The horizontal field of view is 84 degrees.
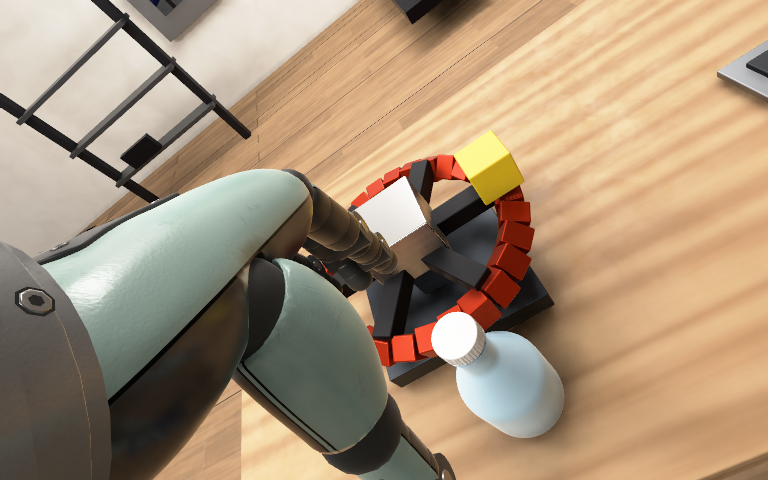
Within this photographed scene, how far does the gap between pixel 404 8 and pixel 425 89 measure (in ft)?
1.673

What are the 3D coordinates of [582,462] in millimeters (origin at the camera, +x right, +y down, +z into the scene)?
(191, 214, 414)

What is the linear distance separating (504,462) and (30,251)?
18.608 feet

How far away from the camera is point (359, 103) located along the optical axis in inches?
106.27

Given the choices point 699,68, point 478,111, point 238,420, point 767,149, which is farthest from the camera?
point 238,420

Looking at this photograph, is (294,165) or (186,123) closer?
(294,165)

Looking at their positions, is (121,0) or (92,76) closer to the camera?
(121,0)

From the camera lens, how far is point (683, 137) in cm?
53.5

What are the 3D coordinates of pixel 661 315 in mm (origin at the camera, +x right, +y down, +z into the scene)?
(286, 78, 444)

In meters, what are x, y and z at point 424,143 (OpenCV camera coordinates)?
(0.077, -0.183, 0.816)

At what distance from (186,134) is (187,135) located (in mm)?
13

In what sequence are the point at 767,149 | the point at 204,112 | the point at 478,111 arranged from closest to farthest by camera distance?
the point at 767,149 → the point at 478,111 → the point at 204,112

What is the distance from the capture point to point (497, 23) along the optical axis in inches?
91.64

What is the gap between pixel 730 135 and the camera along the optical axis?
0.504m

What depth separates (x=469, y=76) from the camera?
2209mm

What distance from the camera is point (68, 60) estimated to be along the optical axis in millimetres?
3478

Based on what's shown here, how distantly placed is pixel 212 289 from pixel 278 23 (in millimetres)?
4113

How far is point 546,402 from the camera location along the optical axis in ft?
1.335

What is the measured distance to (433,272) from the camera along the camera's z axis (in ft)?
1.797

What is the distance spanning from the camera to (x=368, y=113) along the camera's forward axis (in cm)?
257.2

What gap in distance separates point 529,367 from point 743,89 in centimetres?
43.8

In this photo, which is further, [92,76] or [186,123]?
[92,76]

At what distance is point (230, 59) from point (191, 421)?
4.225 meters
